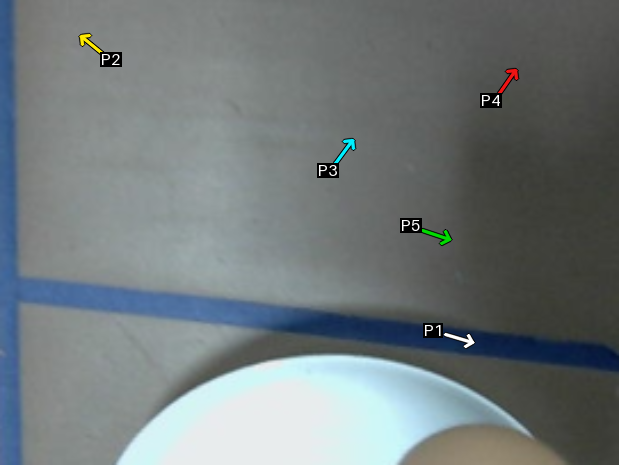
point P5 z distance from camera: 27.8 cm
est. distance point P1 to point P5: 3.8 cm
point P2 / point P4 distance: 14.1 cm
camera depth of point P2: 28.3 cm
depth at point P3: 27.6 cm
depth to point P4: 26.2 cm
